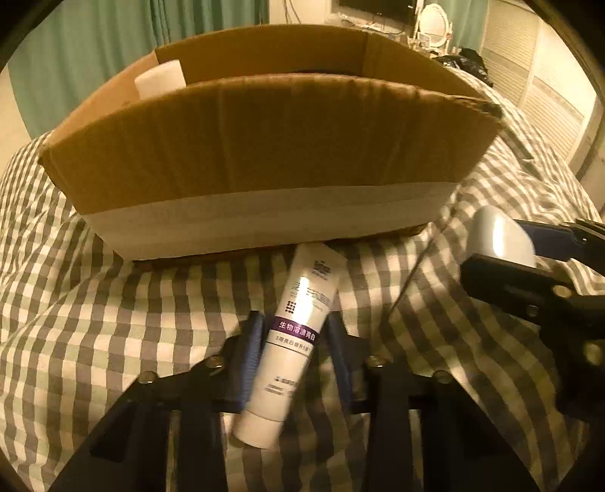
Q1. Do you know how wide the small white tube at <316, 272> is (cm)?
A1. Looks like 2.3 cm.

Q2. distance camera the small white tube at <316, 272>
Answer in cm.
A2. 12.4 cm.

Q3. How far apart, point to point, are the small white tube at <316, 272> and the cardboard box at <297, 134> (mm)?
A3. The distance is about 74 mm.

